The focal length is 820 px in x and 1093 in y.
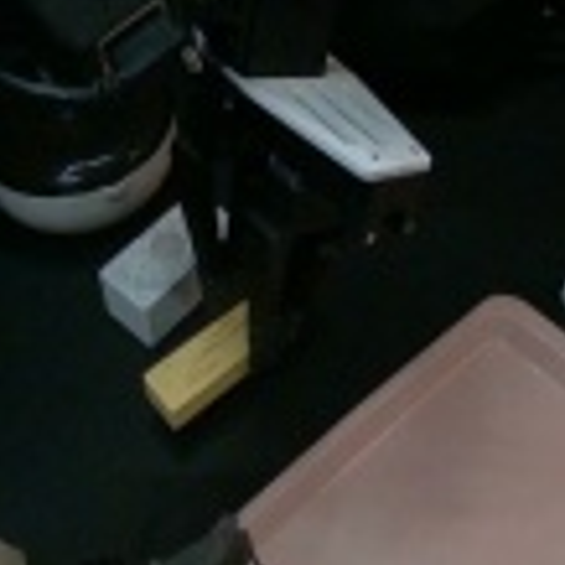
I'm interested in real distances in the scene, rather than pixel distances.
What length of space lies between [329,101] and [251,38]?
3.4 centimetres

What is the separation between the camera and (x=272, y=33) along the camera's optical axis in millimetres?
312

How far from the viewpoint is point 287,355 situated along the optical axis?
46.4cm

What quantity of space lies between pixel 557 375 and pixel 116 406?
0.24m

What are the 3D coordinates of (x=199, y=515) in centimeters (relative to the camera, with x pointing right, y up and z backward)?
(-4.1, -8.7, -40.7)

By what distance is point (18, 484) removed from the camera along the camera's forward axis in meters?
0.43

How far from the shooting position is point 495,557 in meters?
0.38

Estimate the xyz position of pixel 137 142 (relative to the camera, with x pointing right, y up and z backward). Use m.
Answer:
(-0.084, 0.060, -0.510)

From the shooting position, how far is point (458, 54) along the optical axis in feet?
1.99

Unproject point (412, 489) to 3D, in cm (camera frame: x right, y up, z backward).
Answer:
(6.5, -7.9, -40.3)

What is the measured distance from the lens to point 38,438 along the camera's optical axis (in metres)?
0.45

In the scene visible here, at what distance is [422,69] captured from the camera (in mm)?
611

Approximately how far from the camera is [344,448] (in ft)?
1.37

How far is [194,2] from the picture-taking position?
31.2 cm
